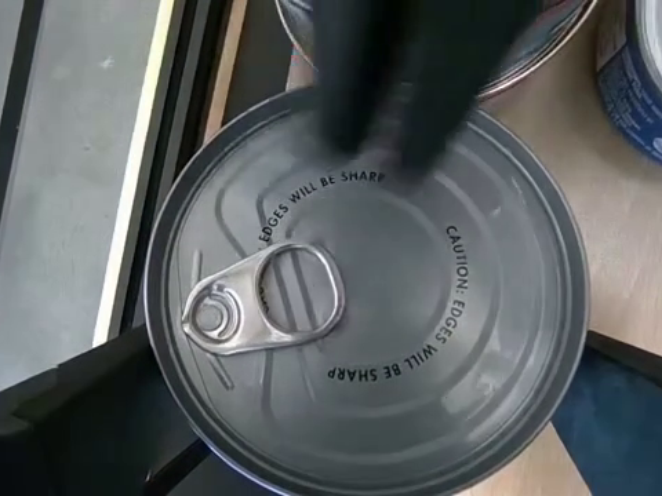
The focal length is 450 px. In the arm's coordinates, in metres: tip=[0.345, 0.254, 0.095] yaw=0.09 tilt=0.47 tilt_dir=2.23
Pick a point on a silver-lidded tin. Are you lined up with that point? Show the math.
Silver-lidded tin: pixel (390, 407)
Going straight down, the gripper lands at: (358, 330)
Offset right in the image: about 0.010 m
Offset up in the image: about -0.012 m
Image right, in the arm's axes = (cos(yaw), sin(yaw)) = (cos(0.09), sin(0.09)) = (0.996, 0.090)
Image up, in the arm's axes = (-sin(yaw), cos(yaw)) = (-0.090, 0.996)
Move = offset right * image right + offset up * image up = 0.010 * (0.996, 0.090) + (-0.012) * (-0.090, 0.996) = (0.011, -0.011) m
Target = tip + move = (0.345, 0.254) + (0.011, -0.011) = (0.356, 0.243) m
Length of the move = sqrt(0.011^2 + (-0.011)^2) = 0.016 m
Lined up (within 0.02 m)? 0.016 < 0.02, so yes
